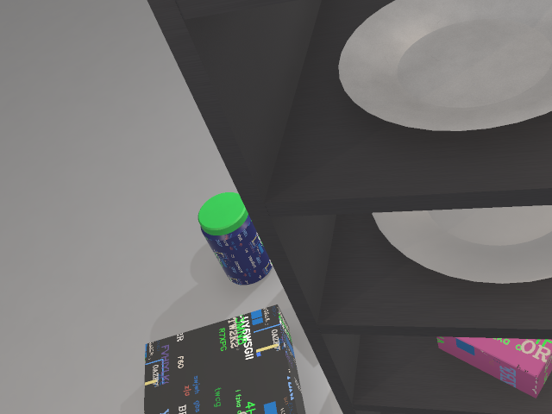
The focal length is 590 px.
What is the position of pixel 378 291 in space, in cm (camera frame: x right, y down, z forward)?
(7.8, 6.4, 45.4)

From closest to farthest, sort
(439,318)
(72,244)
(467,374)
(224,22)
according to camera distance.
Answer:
(224,22) → (439,318) → (467,374) → (72,244)

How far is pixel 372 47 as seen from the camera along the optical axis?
0.412m

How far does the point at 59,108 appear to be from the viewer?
4.599ft

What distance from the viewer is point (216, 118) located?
311 mm

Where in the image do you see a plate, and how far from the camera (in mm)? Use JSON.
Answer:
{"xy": [478, 59], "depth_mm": 383}

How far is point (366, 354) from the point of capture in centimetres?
57.3

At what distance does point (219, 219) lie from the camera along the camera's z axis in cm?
79.3

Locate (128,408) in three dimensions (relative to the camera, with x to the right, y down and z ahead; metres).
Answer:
(-0.195, 0.267, 0.785)

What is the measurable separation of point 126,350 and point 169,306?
8.7 centimetres

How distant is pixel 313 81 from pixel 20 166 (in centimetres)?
102.4

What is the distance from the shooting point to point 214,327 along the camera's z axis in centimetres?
76.3

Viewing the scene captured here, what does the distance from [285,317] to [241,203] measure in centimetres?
16.7

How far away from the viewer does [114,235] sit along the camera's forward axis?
1032mm

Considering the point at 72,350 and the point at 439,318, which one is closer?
the point at 439,318

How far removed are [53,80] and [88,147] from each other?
37.2 cm

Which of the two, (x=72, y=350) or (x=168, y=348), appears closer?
(x=168, y=348)

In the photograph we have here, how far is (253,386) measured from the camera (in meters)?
0.689

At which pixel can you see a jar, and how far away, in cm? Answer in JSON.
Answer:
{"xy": [234, 239], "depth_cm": 79.4}
